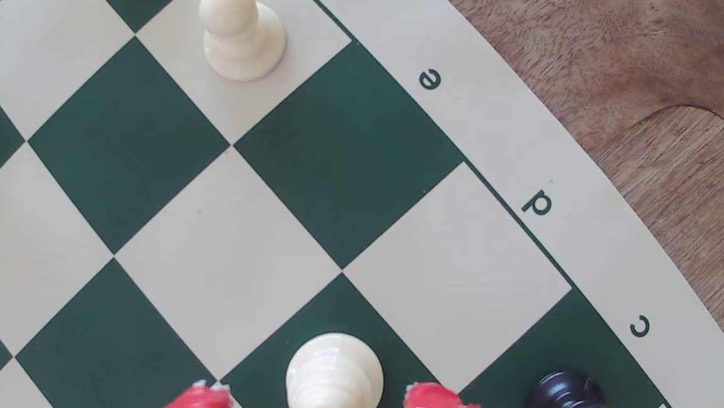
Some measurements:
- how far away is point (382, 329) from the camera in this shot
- About 16.8 cm
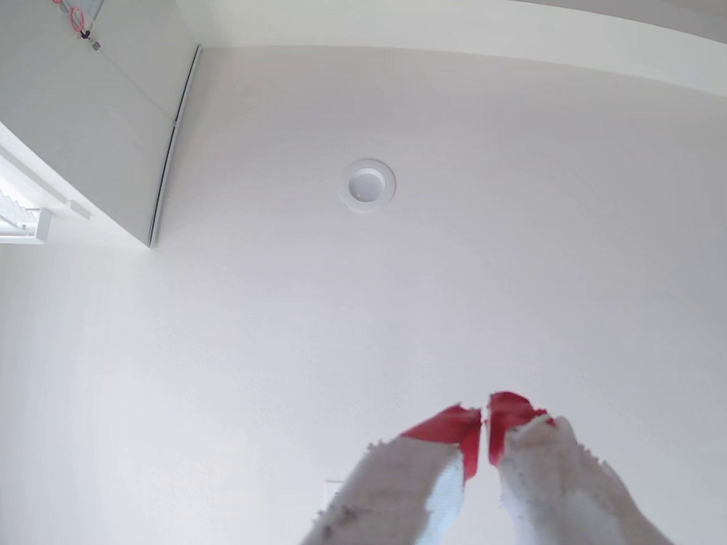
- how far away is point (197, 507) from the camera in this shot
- About 84.5 cm
